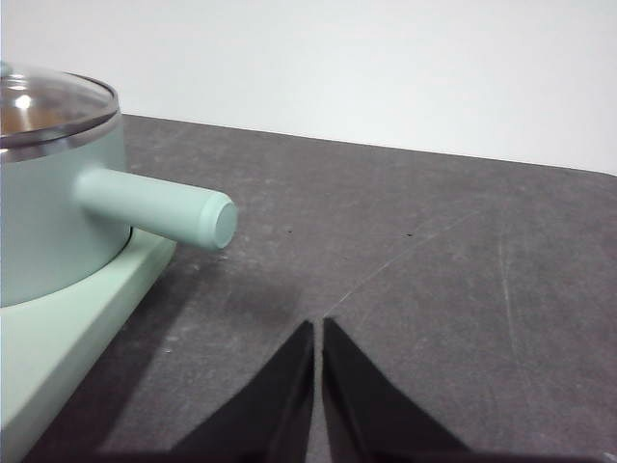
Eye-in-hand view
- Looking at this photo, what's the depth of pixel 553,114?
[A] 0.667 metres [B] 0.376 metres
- A
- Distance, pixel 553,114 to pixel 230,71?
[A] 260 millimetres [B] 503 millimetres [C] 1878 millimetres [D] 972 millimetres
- B
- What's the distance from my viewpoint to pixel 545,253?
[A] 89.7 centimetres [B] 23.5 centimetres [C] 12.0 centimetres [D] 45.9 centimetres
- D
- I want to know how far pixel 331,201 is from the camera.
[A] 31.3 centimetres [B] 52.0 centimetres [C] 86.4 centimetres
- B
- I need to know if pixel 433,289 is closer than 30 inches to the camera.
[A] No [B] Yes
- B
